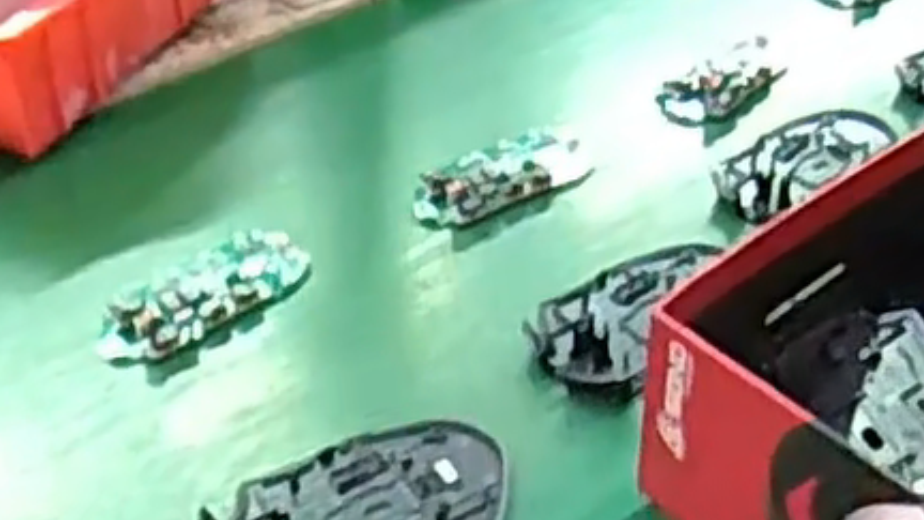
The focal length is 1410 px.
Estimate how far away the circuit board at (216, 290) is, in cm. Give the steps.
Opposite edges: (98, 354), (303, 248)
Real span ≈ 10.3 cm
Span in pixels = √((303 - 98)² + (354 - 248)²) = 231 px
Depth = focal length · real span / span in pixels = 1410 · 10.3 / 231 = 62.9 cm
